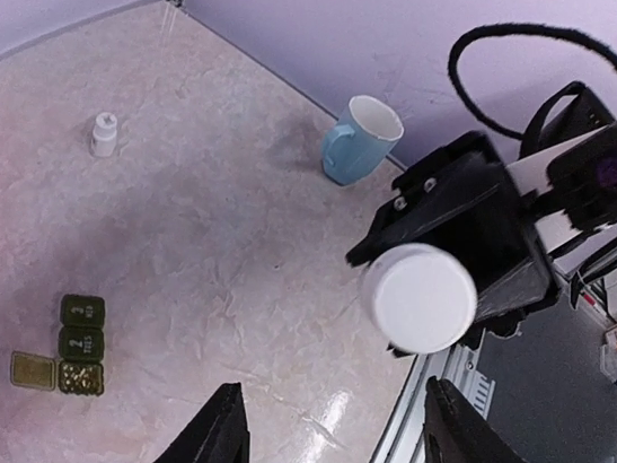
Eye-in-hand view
For a person standing opposite the camera and facing it, which side of the white cap located at (417, 291) is the small white vial located at (105, 133) on from their point of view, left or right?
Answer:
Right.
In a mirrored copy of this image, which would be further right, the pale blue mug located at (363, 133) or the small white vial located at (105, 133)?
Answer:
The small white vial.
For an observer way out past the white cap located at (417, 291) and the pale blue mug located at (363, 133), facing the camera, which would be the foreground object, the pale blue mug located at (363, 133) or the white cap located at (417, 291)?
Answer:
The pale blue mug.
